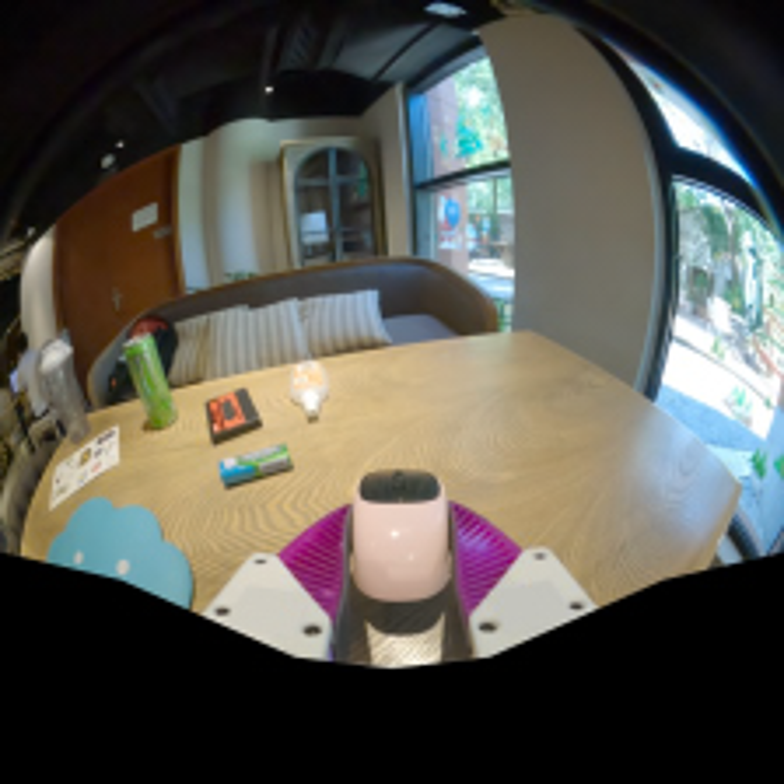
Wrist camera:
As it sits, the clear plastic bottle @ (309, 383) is 24 millimetres tall.
